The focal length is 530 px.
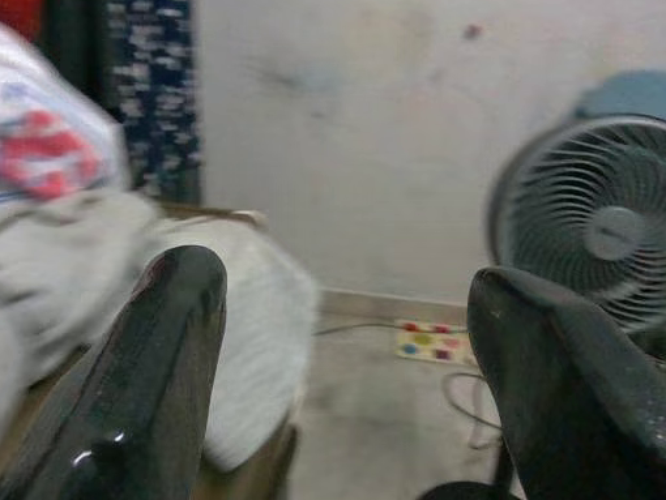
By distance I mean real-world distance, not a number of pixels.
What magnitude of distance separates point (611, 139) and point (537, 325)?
2.104ft

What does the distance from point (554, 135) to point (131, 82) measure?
2.506 ft

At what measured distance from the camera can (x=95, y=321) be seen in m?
0.31

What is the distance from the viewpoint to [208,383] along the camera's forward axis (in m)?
0.09

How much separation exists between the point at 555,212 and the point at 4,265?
590mm

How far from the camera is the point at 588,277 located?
66.3cm

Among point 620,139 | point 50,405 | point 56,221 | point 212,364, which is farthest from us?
point 620,139

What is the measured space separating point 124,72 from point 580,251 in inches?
32.72

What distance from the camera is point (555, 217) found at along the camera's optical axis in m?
0.65

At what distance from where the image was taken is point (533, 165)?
64.0 cm

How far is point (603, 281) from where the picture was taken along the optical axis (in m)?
0.66

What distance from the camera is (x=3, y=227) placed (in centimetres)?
25.4

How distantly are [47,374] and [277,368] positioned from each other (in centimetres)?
16.4

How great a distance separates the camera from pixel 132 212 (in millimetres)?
391

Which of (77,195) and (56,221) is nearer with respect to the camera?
(56,221)

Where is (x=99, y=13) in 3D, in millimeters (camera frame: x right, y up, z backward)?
(-409, 415, -915)

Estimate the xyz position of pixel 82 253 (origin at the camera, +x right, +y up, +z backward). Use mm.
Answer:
(-141, -2, -295)

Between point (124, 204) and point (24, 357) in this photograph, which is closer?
point (24, 357)

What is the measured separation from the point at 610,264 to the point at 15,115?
25.25 inches

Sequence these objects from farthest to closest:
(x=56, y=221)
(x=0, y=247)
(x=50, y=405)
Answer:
(x=56, y=221) > (x=0, y=247) > (x=50, y=405)

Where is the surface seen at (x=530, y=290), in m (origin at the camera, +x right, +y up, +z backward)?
(0.031, -0.006, -0.086)

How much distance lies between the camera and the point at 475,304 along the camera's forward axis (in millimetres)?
104

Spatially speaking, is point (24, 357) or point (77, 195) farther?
point (77, 195)
